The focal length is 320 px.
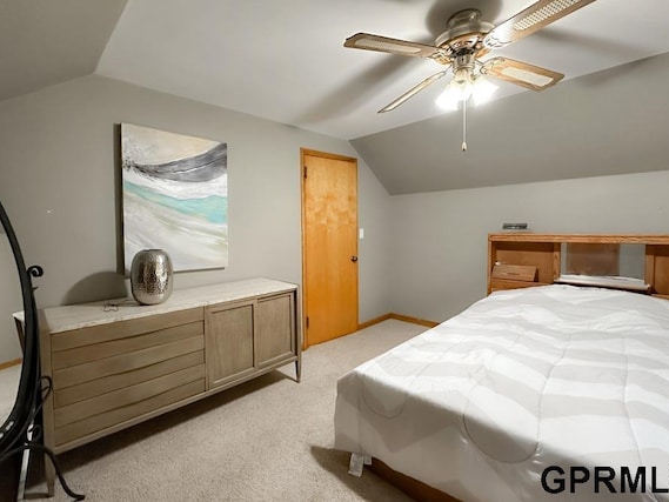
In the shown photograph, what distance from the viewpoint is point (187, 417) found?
2107 mm

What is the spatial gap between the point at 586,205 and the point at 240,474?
3.40m

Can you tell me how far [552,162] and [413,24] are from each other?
210 centimetres

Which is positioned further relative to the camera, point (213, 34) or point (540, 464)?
point (213, 34)

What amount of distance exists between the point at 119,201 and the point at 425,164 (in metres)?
2.90

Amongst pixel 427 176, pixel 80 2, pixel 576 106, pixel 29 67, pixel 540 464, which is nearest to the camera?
pixel 540 464

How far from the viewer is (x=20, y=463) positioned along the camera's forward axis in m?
1.59

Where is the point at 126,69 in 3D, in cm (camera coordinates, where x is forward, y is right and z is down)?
(195, -129, -112)

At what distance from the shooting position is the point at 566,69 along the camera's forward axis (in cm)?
209

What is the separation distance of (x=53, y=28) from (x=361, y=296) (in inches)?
133

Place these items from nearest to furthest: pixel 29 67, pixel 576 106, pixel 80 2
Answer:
pixel 80 2 → pixel 29 67 → pixel 576 106

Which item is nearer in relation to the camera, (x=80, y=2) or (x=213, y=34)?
(x=80, y=2)

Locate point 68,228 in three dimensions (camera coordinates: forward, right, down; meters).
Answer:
(1.92, -1.62, -0.14)

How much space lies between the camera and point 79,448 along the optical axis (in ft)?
5.89

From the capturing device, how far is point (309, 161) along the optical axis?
3.28 m

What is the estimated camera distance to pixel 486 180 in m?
3.41

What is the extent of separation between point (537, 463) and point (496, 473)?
152mm

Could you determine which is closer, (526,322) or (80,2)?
(80,2)

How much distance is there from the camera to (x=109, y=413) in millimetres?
1671

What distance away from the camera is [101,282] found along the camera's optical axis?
80.7 inches

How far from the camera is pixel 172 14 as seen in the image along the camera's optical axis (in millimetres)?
1454

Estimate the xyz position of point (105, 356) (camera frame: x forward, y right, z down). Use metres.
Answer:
(1.63, -1.19, 0.55)

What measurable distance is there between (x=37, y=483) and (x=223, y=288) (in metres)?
1.37
